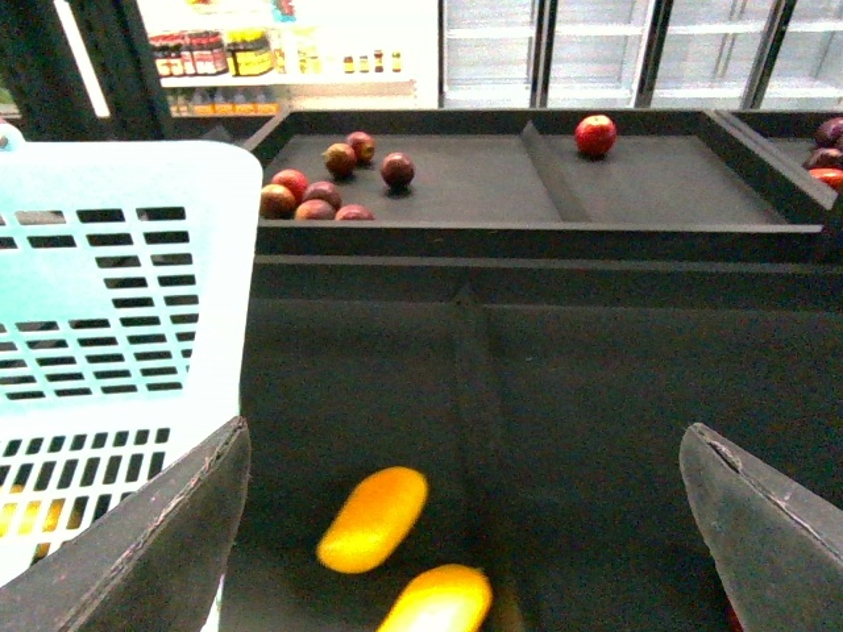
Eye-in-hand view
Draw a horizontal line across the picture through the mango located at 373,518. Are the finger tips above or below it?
The finger tips appear above the mango located at 373,518 in the picture.
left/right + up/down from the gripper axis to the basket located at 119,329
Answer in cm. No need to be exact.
Shift 21 centimeters to the left and 10 centimeters down.
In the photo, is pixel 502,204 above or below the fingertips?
Pixel 502,204 appears above the fingertips in the photo.
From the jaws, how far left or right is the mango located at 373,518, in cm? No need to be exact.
Looks like 5 centimeters to the left.
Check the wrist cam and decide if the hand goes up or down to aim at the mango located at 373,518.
Down from the camera's view.
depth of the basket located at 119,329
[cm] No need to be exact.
It's about 34 centimeters away.
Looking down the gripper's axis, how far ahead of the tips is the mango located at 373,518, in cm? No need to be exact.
24 centimeters ahead.
